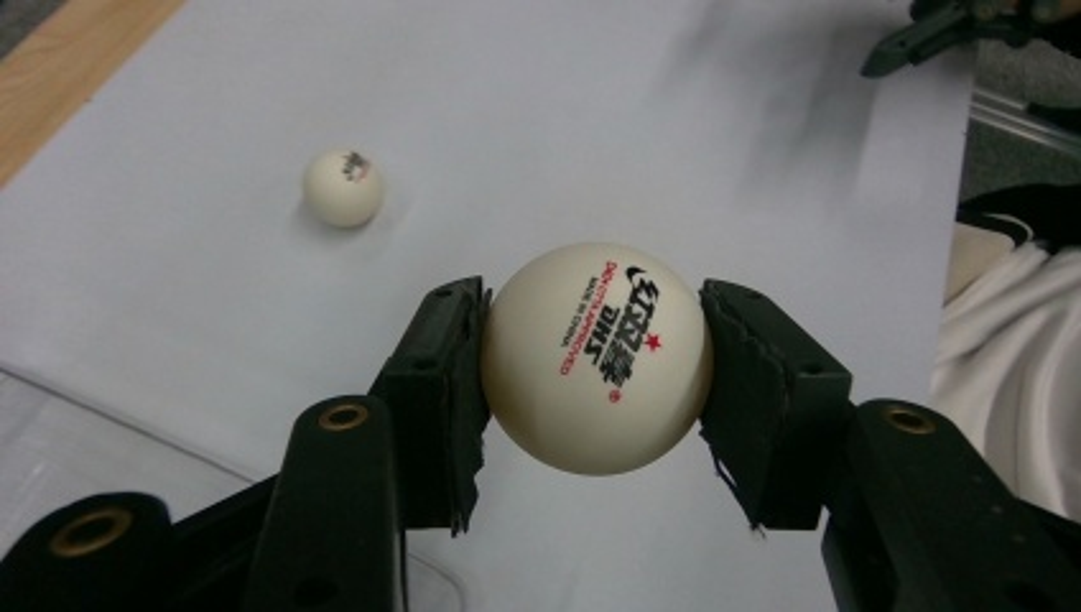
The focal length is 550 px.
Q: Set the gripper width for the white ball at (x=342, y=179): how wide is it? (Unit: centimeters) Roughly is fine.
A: Around 4 cm.
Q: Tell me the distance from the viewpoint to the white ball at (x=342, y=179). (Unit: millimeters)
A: Around 269 mm.
